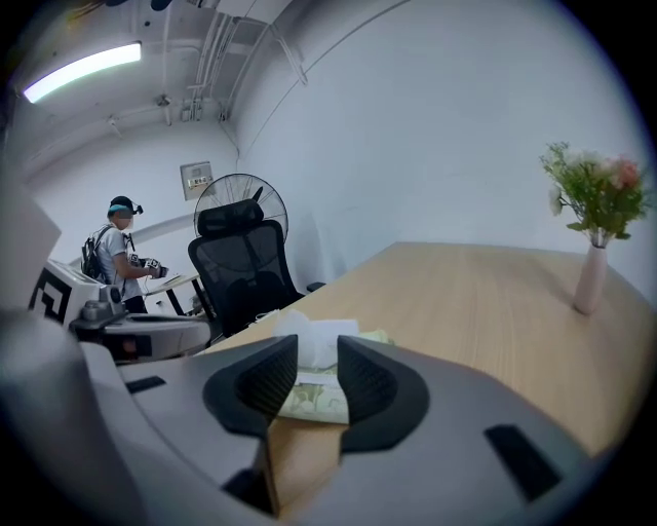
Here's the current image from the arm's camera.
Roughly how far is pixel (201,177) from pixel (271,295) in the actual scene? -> 88.6 inches.
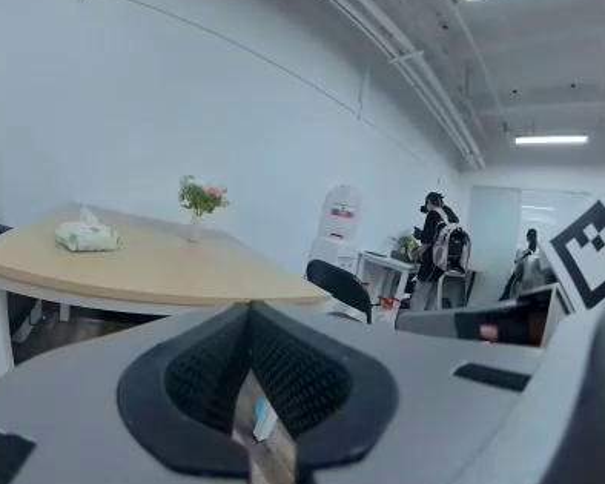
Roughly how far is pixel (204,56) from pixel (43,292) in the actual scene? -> 63.4 inches.
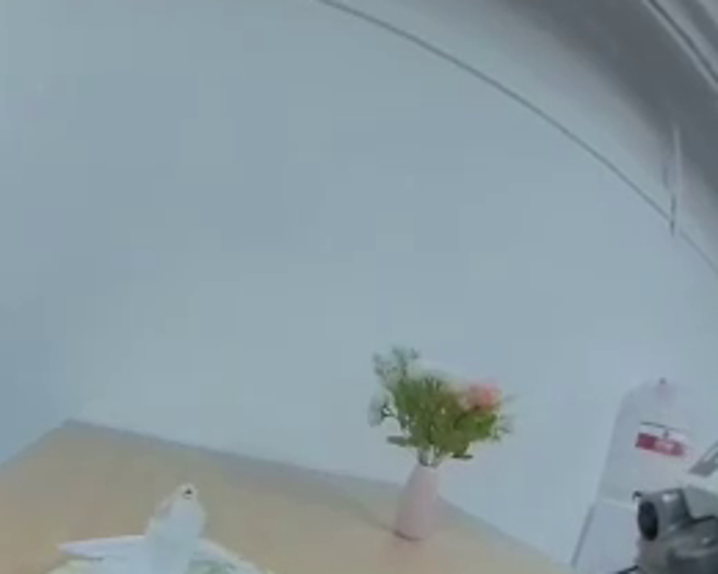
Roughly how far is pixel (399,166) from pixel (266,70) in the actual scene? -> 17.7 inches.
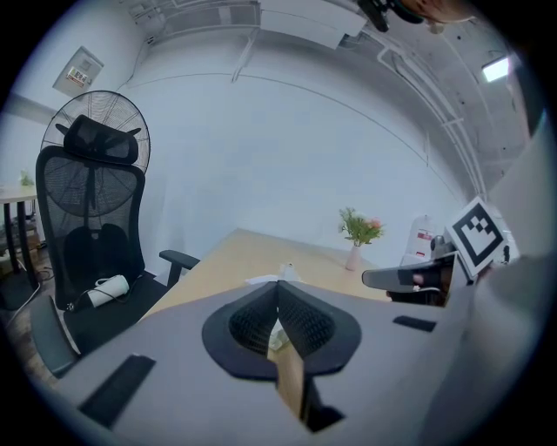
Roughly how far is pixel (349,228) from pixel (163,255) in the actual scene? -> 35.1 inches.
